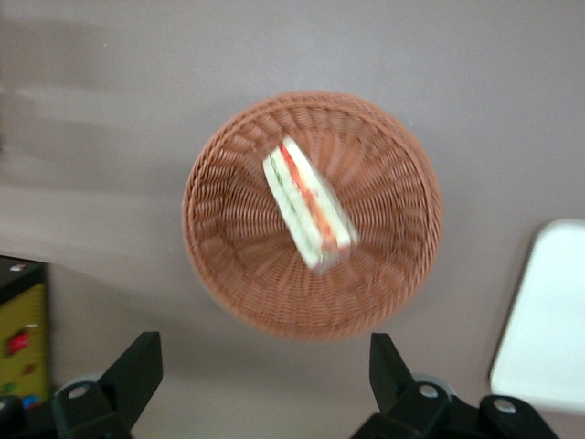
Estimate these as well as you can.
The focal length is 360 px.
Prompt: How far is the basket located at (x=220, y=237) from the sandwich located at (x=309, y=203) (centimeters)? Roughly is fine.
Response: 15 cm

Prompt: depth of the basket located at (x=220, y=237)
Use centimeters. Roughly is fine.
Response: 45 cm

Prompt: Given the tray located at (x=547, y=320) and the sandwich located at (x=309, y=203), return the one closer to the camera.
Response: The sandwich

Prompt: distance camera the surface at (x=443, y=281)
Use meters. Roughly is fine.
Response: 0.47 m

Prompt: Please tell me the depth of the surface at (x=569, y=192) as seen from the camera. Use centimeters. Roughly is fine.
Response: 43 cm

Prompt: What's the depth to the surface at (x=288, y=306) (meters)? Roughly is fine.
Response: 0.46 m

